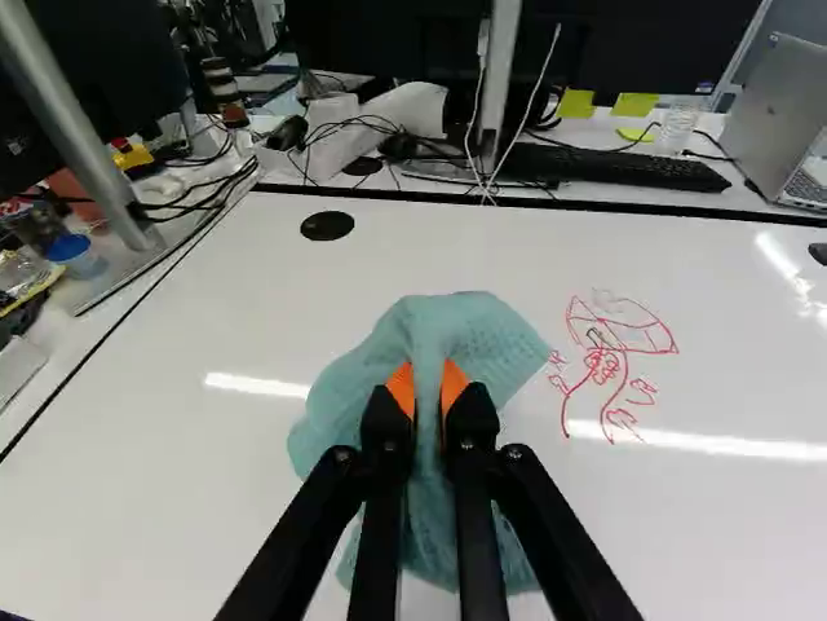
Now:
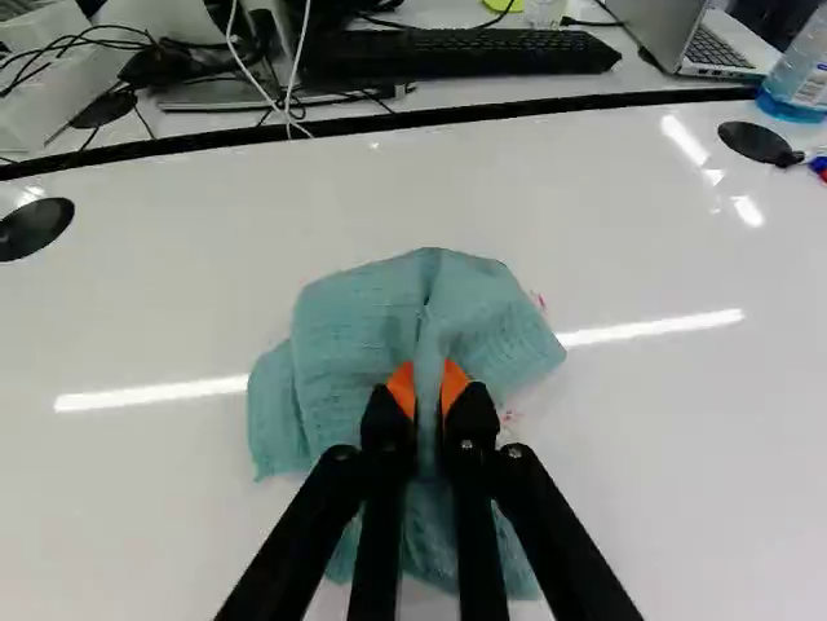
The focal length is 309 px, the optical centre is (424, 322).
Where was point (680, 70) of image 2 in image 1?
[779, 200]
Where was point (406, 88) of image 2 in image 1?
[564, 184]
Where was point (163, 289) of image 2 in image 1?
[419, 275]
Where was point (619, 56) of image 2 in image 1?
[729, 183]
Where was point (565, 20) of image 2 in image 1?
[685, 152]
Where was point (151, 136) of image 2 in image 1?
[399, 188]
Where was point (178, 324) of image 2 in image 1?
[431, 295]
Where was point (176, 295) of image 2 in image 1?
[427, 280]
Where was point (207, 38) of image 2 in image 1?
[431, 134]
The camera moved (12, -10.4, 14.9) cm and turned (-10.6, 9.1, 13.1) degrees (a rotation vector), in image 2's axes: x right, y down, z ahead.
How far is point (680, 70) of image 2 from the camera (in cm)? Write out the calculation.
Same point in image 1: (779, 200)
Lens distortion: too large to triangulate
Depth by eye ≈ 41.5 cm
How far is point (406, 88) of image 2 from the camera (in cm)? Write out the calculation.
Same point in image 1: (564, 184)
Lens distortion: small
Without the rotation = (564, 184) rotated by (10.6, -9.1, -13.1) degrees = (478, 93)
Disparity in x = 478 - 406 = 72 px
Pixels from centre = 478 - 424 = 54 px
Depth = (focal length × move right - pixels from centre × move ahead) / disparity = (309 × 12 - 54 × 14.9) / 72 = (3708 - 804.6) / 72 = 2903.4 / 72 = 40.3 cm
